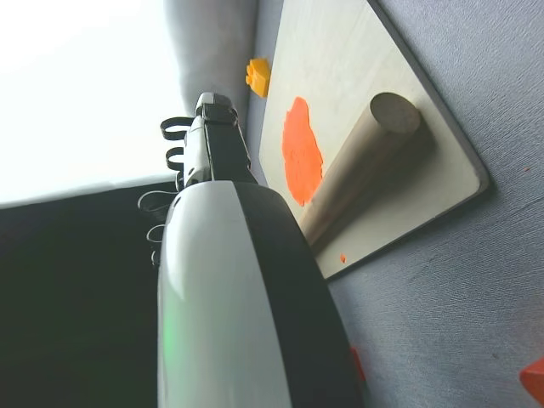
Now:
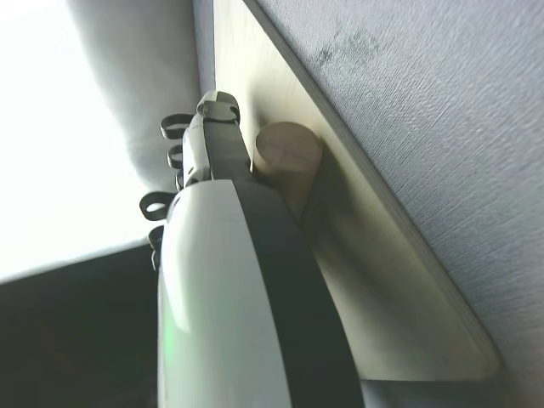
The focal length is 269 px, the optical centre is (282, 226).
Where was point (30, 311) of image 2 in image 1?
[74, 228]
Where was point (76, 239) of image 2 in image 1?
[120, 165]
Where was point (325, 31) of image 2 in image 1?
out of view
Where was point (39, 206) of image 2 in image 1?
[94, 126]
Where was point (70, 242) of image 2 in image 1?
[115, 168]
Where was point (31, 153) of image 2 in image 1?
[97, 72]
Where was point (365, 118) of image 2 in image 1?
[423, 18]
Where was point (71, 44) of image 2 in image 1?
out of view
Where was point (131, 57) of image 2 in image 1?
out of view
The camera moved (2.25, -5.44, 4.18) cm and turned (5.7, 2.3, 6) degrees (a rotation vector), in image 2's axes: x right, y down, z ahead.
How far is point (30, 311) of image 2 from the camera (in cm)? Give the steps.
Match in image 1: (74, 228)
Lens distortion: too large to triangulate
Depth by eye: about 46.8 cm
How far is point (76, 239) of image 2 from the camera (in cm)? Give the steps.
Match in image 1: (120, 165)
Lens distortion: too large to triangulate
Depth by eye: about 45.4 cm
